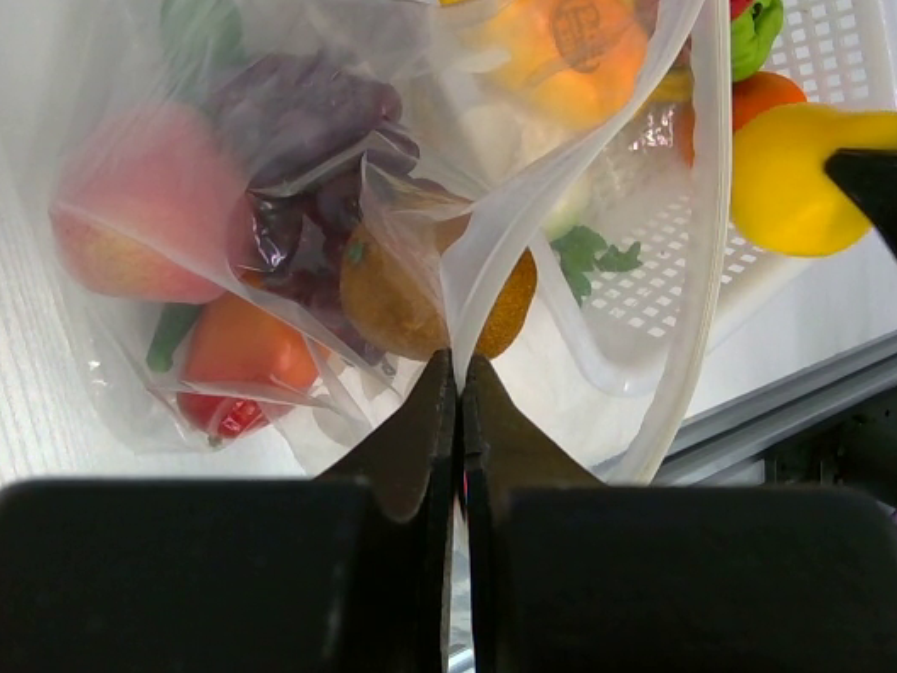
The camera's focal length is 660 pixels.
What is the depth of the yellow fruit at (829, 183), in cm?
27.8
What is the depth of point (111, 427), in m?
0.30
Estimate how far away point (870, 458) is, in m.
0.53
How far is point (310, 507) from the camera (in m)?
0.03
